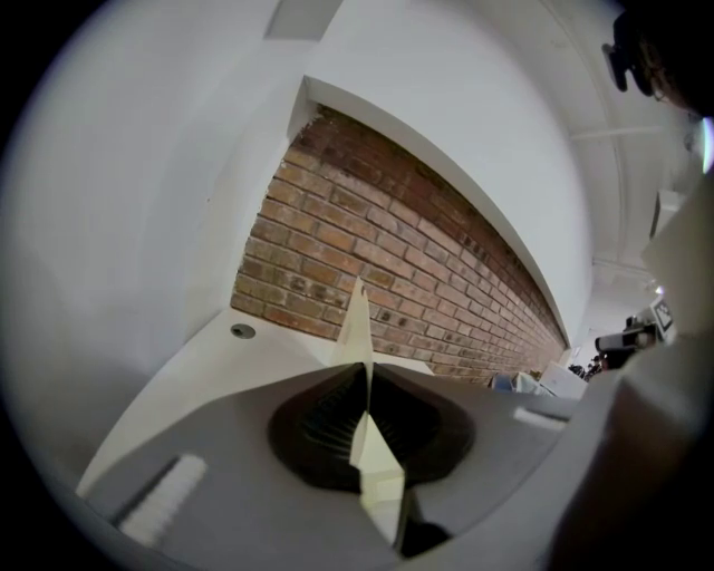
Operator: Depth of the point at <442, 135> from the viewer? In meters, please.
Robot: About 0.338 meters.
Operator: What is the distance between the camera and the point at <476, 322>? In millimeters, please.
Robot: About 750 millimeters.
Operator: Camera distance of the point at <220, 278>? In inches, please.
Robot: About 14.3 inches.
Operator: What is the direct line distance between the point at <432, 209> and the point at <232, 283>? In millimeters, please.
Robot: About 708 millimeters.
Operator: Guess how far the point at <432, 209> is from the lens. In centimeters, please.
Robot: About 54.7 centimeters.
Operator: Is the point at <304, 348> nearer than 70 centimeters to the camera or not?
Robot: Yes.
